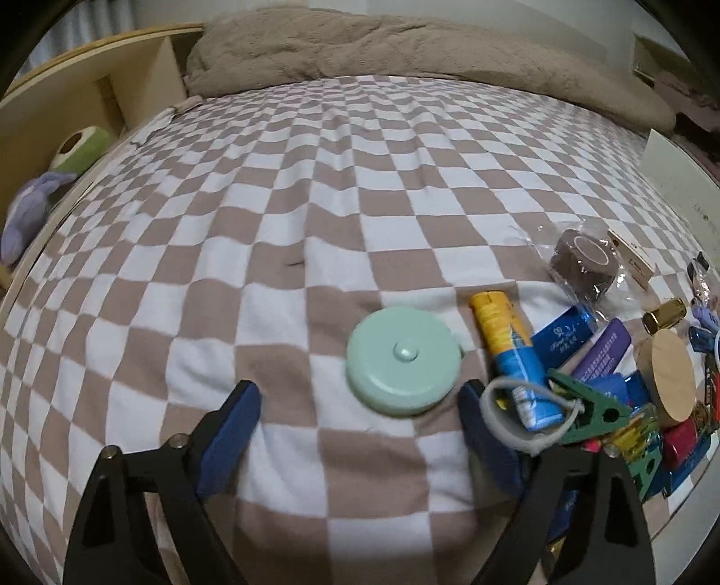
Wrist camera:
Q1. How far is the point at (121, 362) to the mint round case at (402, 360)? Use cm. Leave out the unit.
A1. 15.2

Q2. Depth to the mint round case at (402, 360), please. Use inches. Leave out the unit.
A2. 4.3

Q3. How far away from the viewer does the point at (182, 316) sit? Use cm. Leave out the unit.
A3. 13.2

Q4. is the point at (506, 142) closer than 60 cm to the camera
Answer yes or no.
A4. yes

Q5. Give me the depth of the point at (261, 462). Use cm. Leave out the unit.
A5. 9.1

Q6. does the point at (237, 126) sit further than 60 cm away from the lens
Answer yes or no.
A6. no

